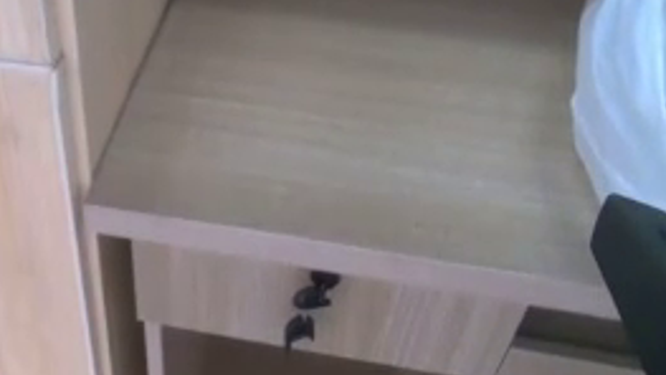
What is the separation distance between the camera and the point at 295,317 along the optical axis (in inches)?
22.41

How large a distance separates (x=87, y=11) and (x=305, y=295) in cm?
22.3

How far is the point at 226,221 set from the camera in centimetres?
51.1

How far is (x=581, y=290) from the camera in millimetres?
524

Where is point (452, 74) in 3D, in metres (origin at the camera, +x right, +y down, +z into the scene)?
(0.084, -0.081, 0.646)

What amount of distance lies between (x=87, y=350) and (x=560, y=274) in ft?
1.092

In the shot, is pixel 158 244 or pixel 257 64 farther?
pixel 257 64

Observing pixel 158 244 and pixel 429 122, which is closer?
pixel 158 244

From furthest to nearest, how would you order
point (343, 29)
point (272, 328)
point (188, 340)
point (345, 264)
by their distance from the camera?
1. point (188, 340)
2. point (343, 29)
3. point (272, 328)
4. point (345, 264)

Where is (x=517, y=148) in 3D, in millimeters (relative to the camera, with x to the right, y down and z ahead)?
(122, -25, 599)

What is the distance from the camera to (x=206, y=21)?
2.148ft

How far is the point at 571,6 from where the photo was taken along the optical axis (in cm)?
73.1

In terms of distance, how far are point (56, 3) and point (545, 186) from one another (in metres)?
0.333

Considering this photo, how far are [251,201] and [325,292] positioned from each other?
0.079 m

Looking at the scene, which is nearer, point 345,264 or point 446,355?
point 345,264

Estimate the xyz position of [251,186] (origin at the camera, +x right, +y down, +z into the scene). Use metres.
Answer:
(-0.053, 0.000, 0.537)

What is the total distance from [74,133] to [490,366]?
32.7 cm

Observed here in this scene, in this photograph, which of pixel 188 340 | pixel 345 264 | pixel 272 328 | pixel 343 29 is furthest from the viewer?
pixel 188 340

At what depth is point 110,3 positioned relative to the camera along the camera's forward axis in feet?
1.662

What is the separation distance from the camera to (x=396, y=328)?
0.577m

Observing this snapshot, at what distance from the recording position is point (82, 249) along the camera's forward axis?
0.529m

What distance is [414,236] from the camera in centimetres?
52.8

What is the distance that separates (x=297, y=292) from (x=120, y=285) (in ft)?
0.452
